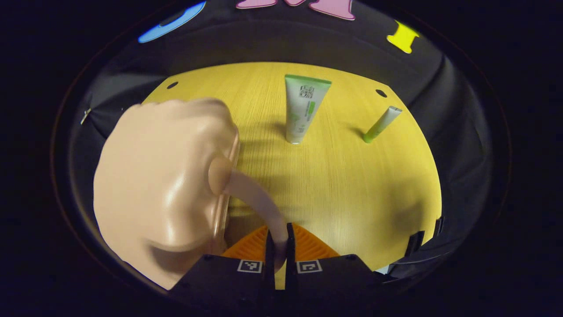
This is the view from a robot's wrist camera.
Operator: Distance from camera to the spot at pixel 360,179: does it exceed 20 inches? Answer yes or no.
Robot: no
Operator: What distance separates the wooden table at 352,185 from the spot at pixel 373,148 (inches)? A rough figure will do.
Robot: 5 inches
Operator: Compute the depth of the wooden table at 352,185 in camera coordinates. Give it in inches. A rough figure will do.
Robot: 9 inches
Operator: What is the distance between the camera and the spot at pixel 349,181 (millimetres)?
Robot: 241 millimetres
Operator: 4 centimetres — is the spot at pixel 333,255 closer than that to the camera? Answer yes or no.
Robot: no
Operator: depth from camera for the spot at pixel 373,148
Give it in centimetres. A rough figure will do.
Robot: 27 centimetres
